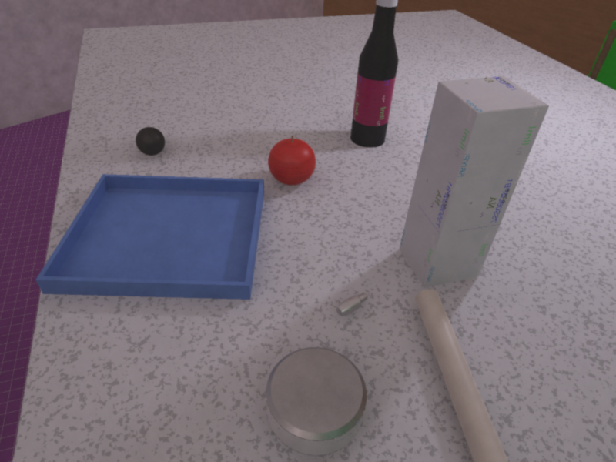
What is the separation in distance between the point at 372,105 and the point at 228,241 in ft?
1.068

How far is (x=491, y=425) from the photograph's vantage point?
1.205ft

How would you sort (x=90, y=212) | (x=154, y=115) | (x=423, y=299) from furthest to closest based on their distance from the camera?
(x=154, y=115) → (x=90, y=212) → (x=423, y=299)

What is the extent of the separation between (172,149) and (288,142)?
0.698 feet

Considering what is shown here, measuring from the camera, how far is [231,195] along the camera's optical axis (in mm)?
628

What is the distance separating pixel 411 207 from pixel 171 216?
0.308 m

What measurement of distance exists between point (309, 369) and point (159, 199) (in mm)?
349

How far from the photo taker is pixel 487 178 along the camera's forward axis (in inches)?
16.73

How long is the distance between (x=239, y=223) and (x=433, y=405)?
0.318 metres

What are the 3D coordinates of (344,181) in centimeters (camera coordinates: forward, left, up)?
(67.1, -5.5, 7.5)

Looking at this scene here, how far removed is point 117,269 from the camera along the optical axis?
511mm

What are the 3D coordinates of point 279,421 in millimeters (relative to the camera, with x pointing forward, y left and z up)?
(353, 22, -151)

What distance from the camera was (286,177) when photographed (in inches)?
24.60

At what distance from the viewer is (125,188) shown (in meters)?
0.630

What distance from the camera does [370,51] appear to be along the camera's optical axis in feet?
2.163

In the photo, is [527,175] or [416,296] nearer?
[416,296]

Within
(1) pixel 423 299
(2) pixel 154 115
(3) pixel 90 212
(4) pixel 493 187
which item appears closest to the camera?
(4) pixel 493 187

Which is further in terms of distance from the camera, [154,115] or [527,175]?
[154,115]

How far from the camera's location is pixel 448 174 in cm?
42.7

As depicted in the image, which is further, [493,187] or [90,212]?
[90,212]

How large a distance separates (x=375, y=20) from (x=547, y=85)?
1.819 feet

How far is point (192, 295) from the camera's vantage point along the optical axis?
0.485 m

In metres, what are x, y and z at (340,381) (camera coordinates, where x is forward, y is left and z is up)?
(0.379, -0.028, -0.128)
